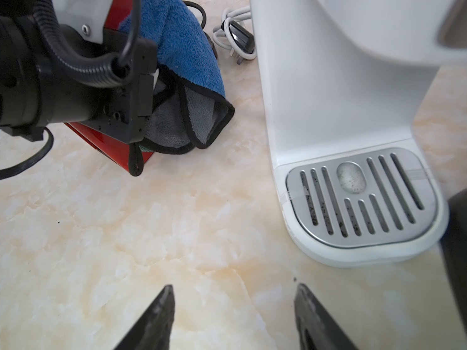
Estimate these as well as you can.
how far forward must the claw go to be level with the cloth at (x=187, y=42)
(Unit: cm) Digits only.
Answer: 16.8
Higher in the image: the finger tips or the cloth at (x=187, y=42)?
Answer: the cloth at (x=187, y=42)
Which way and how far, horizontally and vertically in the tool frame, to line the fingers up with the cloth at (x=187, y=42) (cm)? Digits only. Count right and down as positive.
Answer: -4.6, -10.7
